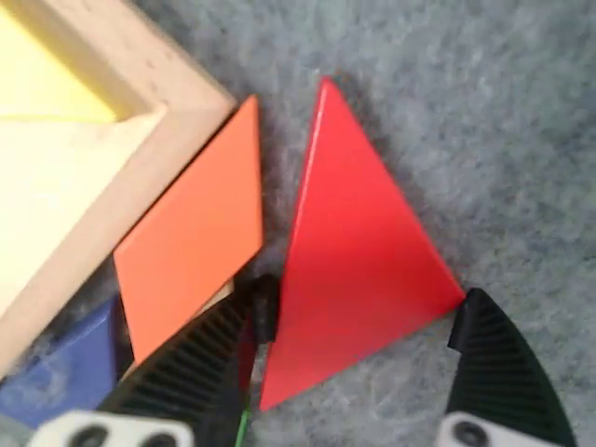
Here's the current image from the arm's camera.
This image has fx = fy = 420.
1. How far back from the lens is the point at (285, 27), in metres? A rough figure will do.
0.09 metres
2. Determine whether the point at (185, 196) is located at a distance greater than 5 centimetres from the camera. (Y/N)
Y
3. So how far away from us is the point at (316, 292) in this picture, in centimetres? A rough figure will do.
11 centimetres
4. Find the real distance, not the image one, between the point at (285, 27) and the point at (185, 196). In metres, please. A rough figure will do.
0.04 metres
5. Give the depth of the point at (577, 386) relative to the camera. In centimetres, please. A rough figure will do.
13 centimetres
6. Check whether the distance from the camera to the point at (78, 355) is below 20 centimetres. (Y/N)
Y
